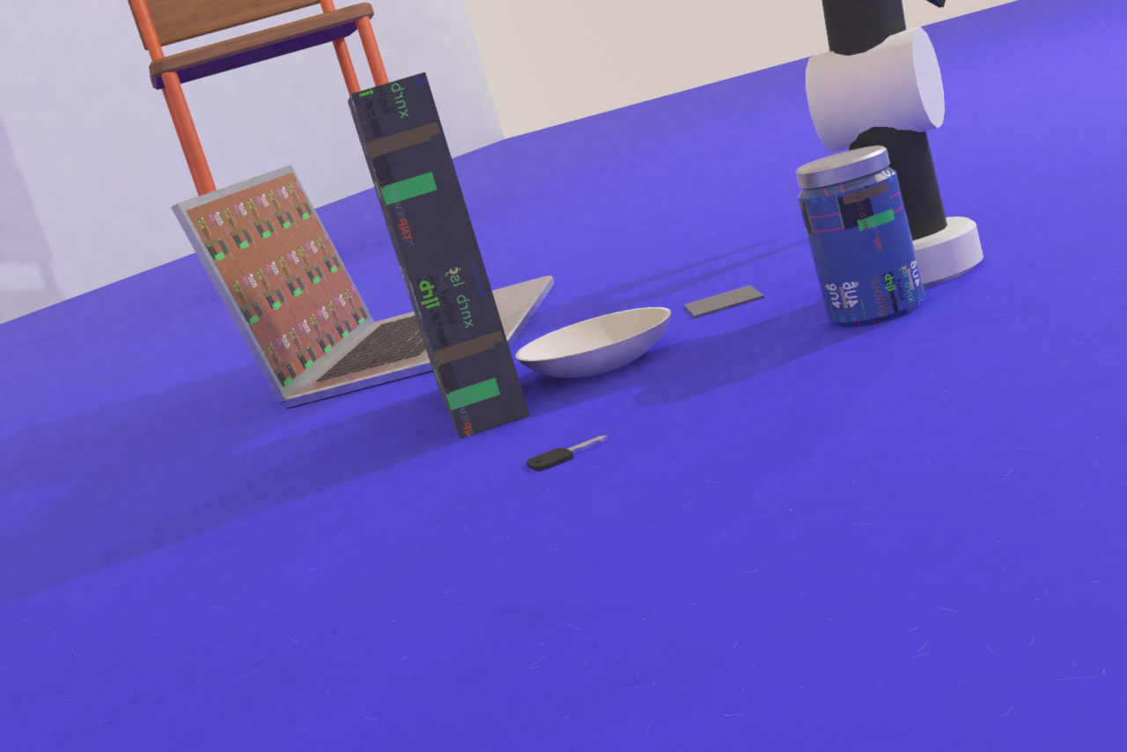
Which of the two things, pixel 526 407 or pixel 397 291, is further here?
pixel 397 291

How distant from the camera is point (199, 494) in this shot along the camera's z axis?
1.104 m

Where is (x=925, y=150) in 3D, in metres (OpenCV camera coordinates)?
(0.283, -0.177, 1.081)

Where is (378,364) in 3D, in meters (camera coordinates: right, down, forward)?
(-0.184, -0.011, 1.369)

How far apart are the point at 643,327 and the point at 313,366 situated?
43.2 cm

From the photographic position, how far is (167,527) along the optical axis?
103.0 centimetres

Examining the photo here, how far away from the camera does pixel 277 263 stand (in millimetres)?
1473

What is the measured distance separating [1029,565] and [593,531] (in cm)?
25.7

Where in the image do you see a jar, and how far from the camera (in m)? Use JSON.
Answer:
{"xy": [859, 237], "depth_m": 0.988}

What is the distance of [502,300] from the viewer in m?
1.548

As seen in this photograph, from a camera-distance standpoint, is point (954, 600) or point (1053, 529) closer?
point (954, 600)

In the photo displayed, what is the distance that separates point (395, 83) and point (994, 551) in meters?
0.576

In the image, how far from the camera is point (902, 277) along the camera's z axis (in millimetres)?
999

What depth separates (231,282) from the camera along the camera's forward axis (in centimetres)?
134.4

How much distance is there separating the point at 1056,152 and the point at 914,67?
1.824 ft

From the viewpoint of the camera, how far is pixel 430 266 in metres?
1.008

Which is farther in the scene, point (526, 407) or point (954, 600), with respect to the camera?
point (526, 407)

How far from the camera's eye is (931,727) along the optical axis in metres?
0.460

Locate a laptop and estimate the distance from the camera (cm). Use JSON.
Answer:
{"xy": [310, 293], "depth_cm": 152.3}
